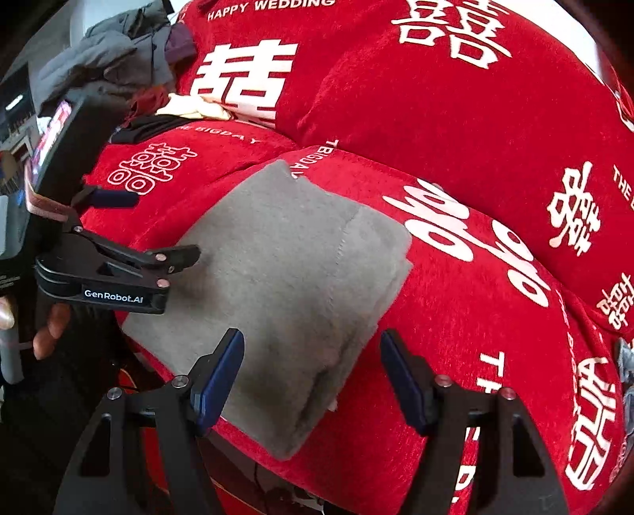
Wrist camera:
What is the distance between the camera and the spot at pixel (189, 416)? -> 2.5 in.
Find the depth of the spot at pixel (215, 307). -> 7.1 in.
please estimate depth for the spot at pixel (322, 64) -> 16.2 in.
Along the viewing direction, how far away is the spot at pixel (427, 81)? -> 12.4 in.
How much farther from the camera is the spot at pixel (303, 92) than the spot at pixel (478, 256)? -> 6.0 in.
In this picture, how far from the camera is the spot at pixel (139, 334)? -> 7.0 in.
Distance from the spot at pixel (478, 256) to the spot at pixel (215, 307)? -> 14.2 in.
